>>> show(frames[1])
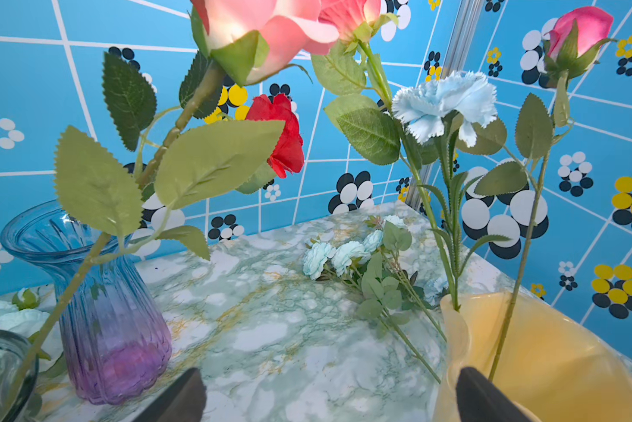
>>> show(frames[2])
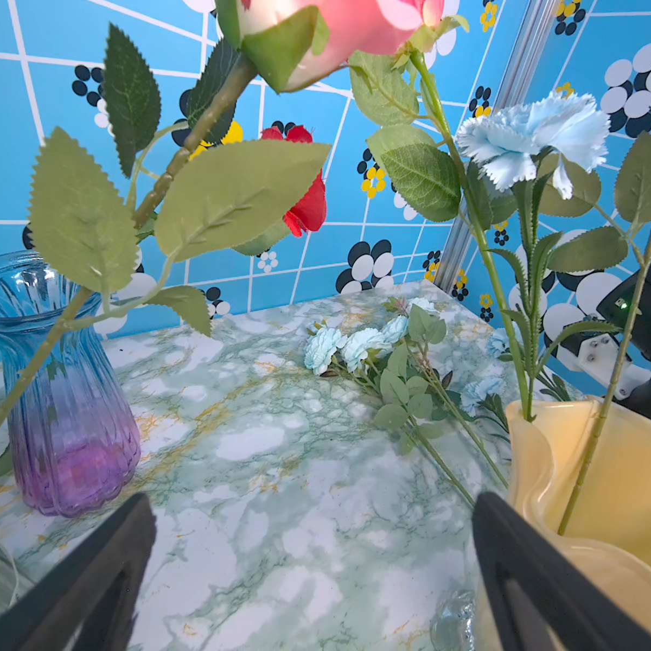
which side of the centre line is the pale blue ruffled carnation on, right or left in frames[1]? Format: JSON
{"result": "right"}
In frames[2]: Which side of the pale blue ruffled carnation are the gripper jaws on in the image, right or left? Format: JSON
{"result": "left"}
